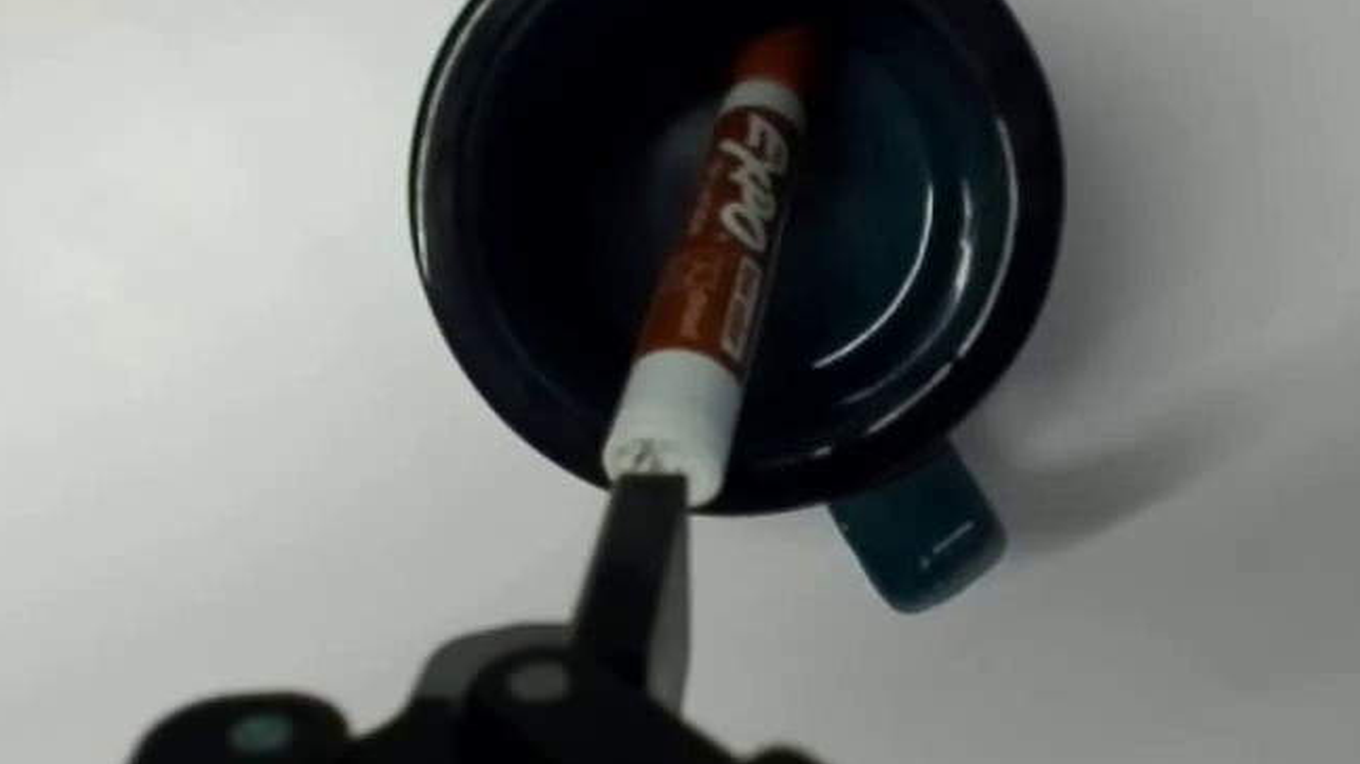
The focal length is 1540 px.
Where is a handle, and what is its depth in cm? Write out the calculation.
Position in the image: (925, 529)
Opposite edges: (862, 568), (984, 494)
Apparent size = √((984 − 862)² + (568 − 494)²) = 143 px
Physical size ≈ 2.5 cm
Depth = focal length × physical size / apparent size = 1540 × 2.5 / 143 = 26.9 cm
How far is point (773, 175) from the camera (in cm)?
27.3
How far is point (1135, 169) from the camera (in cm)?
34.0
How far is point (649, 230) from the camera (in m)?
0.32
